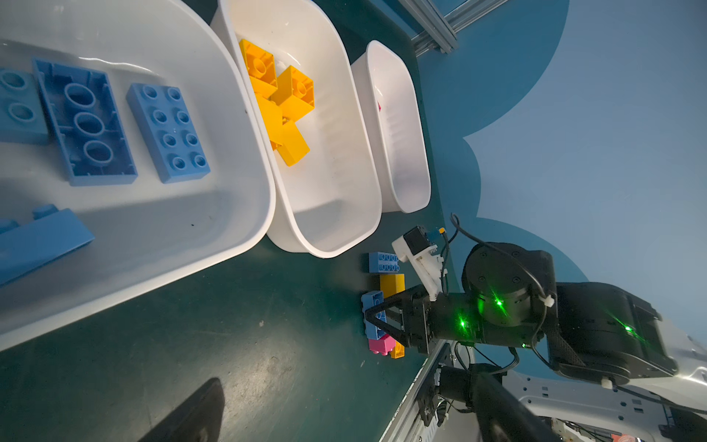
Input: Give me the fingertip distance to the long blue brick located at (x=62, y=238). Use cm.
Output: The fingertips are 16.9 centimetres from the long blue brick located at (x=62, y=238).
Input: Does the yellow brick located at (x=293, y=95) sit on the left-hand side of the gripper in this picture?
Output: Yes.
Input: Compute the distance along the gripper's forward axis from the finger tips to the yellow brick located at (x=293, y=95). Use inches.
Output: 8.9 inches in the pointing direction.
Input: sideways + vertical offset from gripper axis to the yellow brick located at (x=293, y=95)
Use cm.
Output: The alignment correction needed for the yellow brick located at (x=293, y=95) in the tool frame is 5.4 centimetres left and 9.6 centimetres up.
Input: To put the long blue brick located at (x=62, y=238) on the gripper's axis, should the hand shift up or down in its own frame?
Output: In gripper coordinates, the vertical direction toward the long blue brick located at (x=62, y=238) is up.
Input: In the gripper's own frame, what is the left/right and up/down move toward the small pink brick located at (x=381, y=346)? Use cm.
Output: The in-plane displacement from the gripper axis to the small pink brick located at (x=381, y=346) amounts to 5.3 centimetres right and 21.7 centimetres down.
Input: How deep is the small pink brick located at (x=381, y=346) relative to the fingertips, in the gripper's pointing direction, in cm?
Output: 20.6 centimetres.
